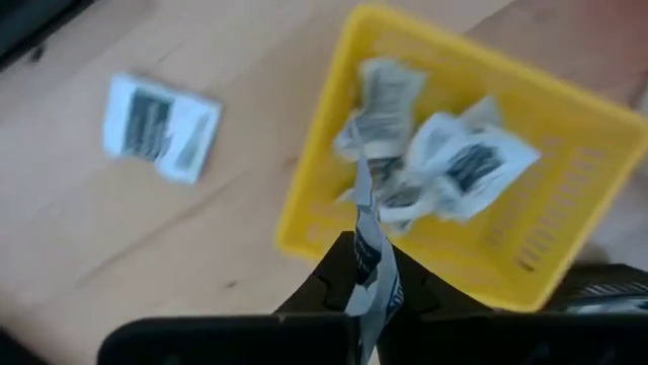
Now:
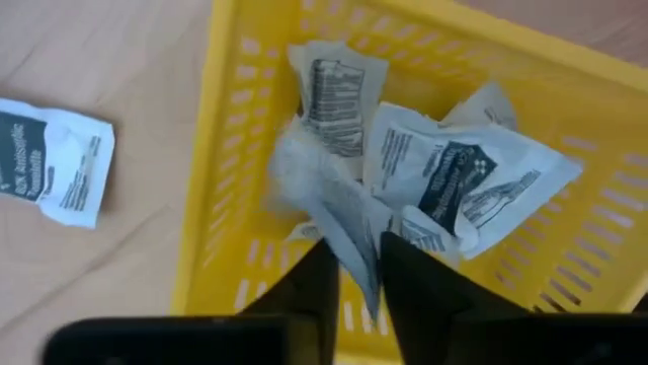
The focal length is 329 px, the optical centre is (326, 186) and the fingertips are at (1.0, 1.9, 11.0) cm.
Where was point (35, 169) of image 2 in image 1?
[157, 137]
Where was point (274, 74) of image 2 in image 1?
[346, 79]
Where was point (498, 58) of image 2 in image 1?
[499, 77]
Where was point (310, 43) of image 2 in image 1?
[374, 59]
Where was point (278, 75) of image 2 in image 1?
[347, 80]
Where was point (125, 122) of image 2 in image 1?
[227, 104]
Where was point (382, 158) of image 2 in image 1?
[424, 147]
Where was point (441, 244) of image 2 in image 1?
[453, 207]
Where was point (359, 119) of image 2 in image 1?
[400, 113]
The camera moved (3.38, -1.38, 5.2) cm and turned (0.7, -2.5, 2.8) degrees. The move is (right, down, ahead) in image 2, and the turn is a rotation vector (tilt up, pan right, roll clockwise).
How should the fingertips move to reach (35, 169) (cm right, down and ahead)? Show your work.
Same point in image 1: (157, 137)
Lens distortion: small
Corrected for the turn = (157, 137) rotated by (-0.7, 2.5, -2.8) degrees = (173, 150)
Parallax in x = 173 - 35 = 138 px
Pixels from centre = 173 - 326 = -153 px
Depth = (focal length × move right - pixels from centre × move ahead) / parallax = (329 × 3.38 - (-153) × 5.2) / 138 = (1112.02 - (-795.6)) / 138 = 1907.62 / 138 = 13.8 cm
Right of the camera ≈ -12.4 cm
Down from the camera ≈ -0.7 cm
Offset = (right, down, depth) - fingertips = (-12.4, -0.7, 13.8) - (1.0, 1.9, 11.0) = (-13.4, -2.6, 2.8) cm
Would the fingertips close on that exact spot? no
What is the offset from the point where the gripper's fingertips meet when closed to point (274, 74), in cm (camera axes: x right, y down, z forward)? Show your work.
Same point in image 1: (346, 79)
Lens distortion: small
Corrected for the turn = (346, 79) rotated by (-0.7, 2.5, -2.8) degrees = (355, 82)
Parallax in x = 355 - 274 = 81 px
Pixels from centre = 355 - 326 = 29 px
Depth = (focal length × move right - pixels from centre × move ahead) / parallax = (329 × 3.38 - 29 × 5.2) / 81 = (1112.02 - 150.8) / 81 = 961.22 / 81 = 11.9 cm
Right of the camera = (x - centre x) × depth / focal length = (274 - 326) × 11.9 / 329 = -1.9 cm
Down from the camera = (y - centre y) × depth / focal length = (74 - 186) × 11.9 / 329 = -4.1 cm
Offset = (right, down, depth) - fingertips = (-1.9, -4.1, 11.9) - (1.0, 1.9, 11.0) = (-2.9, -6.0, 0.9) cm
Would the fingertips close on that exact spot? no
